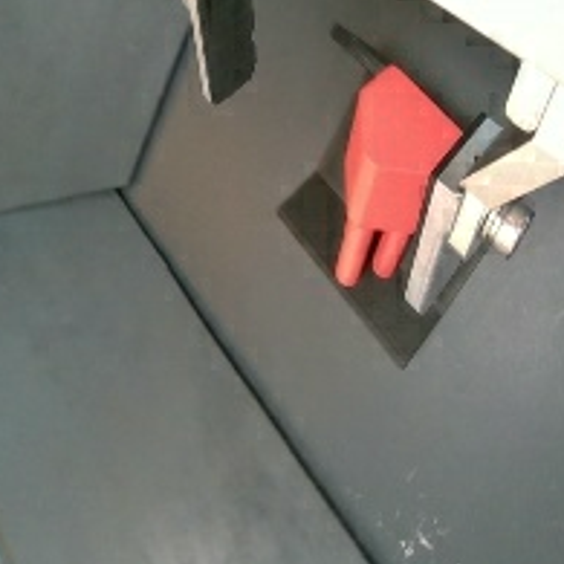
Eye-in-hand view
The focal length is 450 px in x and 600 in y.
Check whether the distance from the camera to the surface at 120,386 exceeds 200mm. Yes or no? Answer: yes
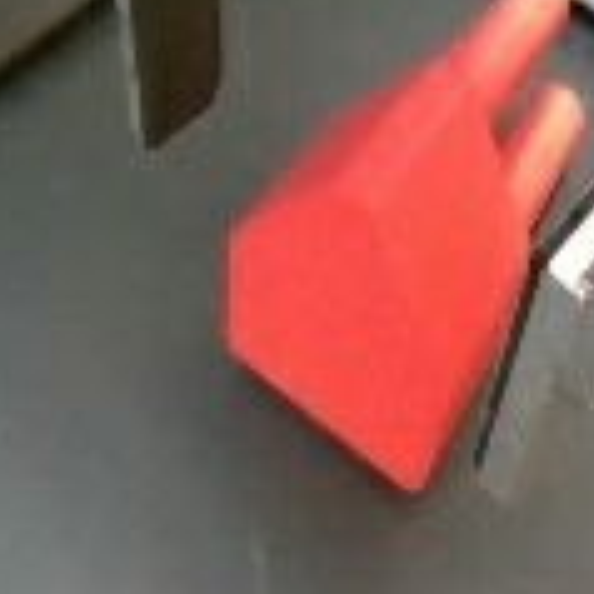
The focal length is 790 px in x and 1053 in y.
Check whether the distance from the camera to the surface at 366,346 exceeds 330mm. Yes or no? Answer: no
